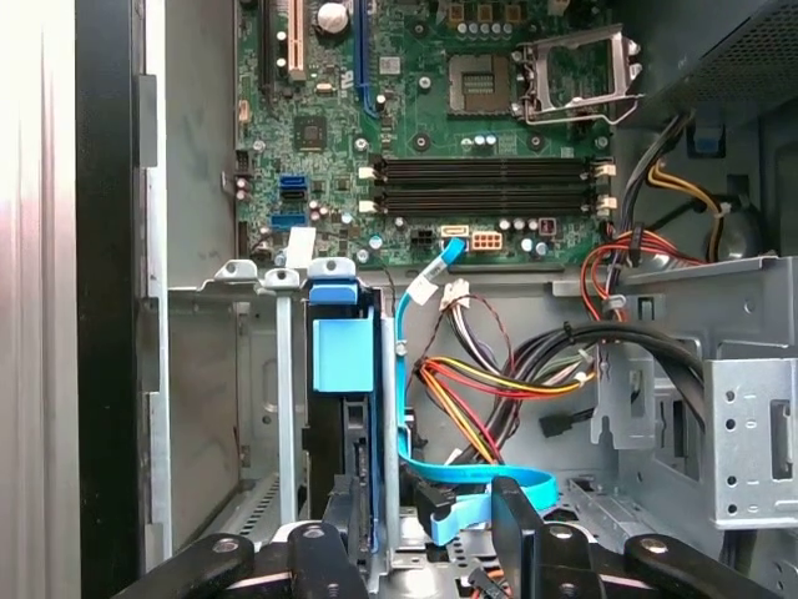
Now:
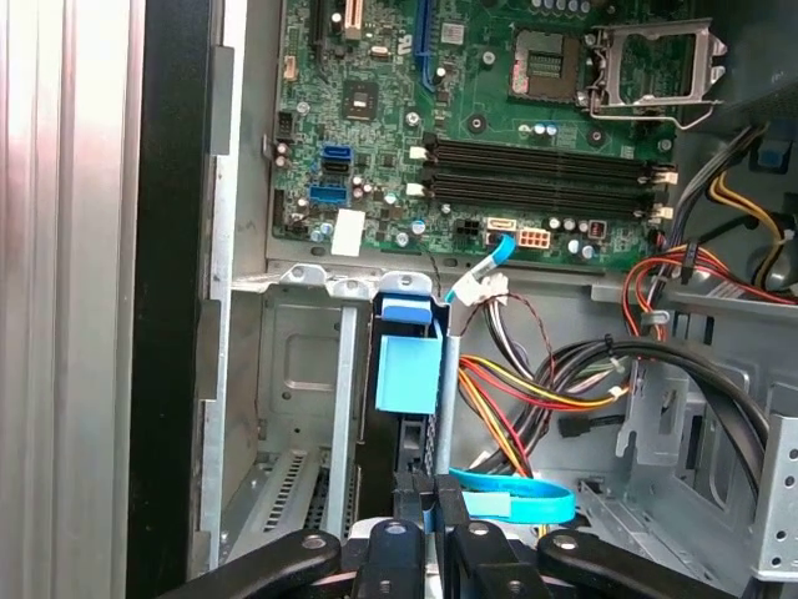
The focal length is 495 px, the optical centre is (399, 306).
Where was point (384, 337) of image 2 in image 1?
[316, 321]
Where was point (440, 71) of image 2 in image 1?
[380, 98]
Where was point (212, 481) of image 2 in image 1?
[161, 471]
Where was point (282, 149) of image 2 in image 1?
[241, 183]
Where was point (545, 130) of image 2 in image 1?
[485, 140]
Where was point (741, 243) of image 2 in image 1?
[693, 227]
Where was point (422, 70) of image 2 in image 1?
[363, 99]
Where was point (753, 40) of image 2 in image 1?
[659, 36]
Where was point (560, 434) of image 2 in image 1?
[543, 434]
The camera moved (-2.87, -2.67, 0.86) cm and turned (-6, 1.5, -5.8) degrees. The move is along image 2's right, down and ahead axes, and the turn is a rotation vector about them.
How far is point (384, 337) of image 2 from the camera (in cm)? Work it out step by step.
In image 1: (316, 321)
Lens distortion: small
With the camera's turn undone = (316, 321) rotated by (6, -1.5, 5.8) degrees = (304, 260)
Shift in x = 304 − 384 = -80 px
Pixels from centre = 304 − 399 = -95 px
Depth = (focal length × move right − pixels from centre × move ahead) ÷ shift = (495 × (-2.87) − (-95) × 0.86) ÷ (-80) = (-1420.65 − (-81.7)) ÷ (-80) = -1338.95 ÷ (-80) = 16.7 cm
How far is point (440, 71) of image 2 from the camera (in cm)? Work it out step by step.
In image 1: (380, 98)
Lens distortion: small
With the camera's turn undone = (380, 98) rotated by (6, -1.5, 5.8) degrees = (391, 32)
Shift in x = 391 − 440 = -49 px
Pixels from centre = 391 − 399 = -8 px
Depth = (focal length × move right − pixels from centre × move ahead) ÷ shift = (495 × (-2.87) − (-8) × 0.86) ÷ (-49) = (-1420.65 − (-6.88)) ÷ (-49) = -1413.77 ÷ (-49) = 28.9 cm
